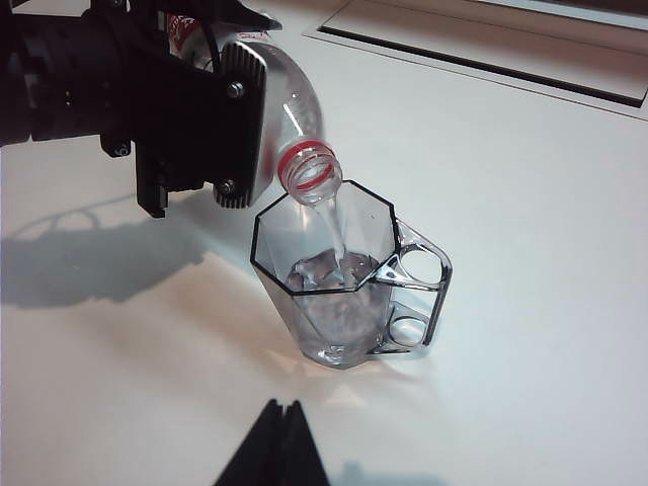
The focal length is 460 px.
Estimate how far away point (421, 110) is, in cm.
46.6
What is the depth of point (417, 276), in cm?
34.2
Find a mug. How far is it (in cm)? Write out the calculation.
Location: (354, 308)
Edge pixels: (279, 314), (419, 234)
Apparent size = sqrt((419 - 279)**2 + (314 - 234)**2) = 161 px
Physical size ~ 9.0 cm
Depth = focal length * physical size / apparent size = 460 * 9.0 / 161 = 25.7 cm
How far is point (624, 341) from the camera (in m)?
0.30
